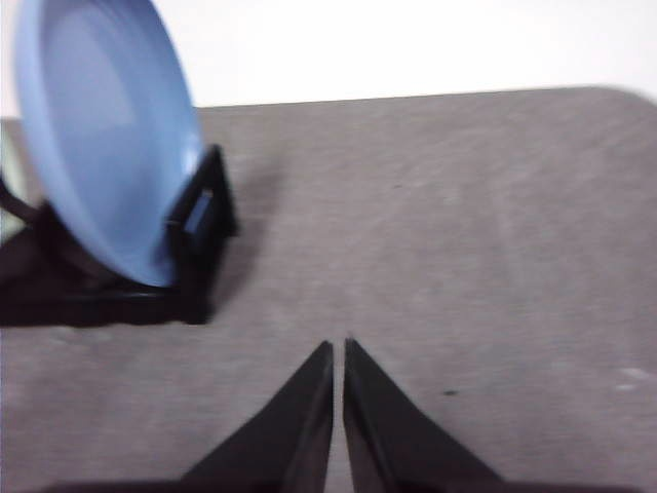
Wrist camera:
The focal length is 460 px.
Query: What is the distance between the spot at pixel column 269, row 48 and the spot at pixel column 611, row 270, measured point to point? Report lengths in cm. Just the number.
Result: 52.1
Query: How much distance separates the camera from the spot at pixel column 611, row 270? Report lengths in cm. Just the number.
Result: 33.0
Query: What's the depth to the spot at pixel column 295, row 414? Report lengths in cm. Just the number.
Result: 8.4
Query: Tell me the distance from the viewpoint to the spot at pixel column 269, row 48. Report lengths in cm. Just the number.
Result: 65.0
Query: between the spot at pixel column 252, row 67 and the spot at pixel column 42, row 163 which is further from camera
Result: spot at pixel column 252, row 67
